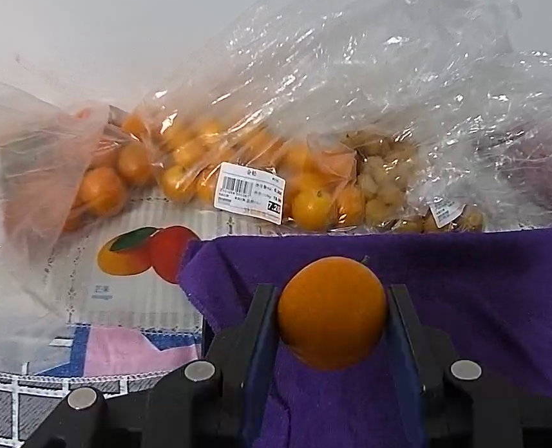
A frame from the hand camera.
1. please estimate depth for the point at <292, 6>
22.3 cm
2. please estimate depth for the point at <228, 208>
30.4 cm
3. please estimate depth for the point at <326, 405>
22.6 cm
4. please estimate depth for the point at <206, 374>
7.8 cm
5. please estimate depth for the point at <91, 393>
7.0 cm
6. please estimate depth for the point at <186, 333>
25.5 cm
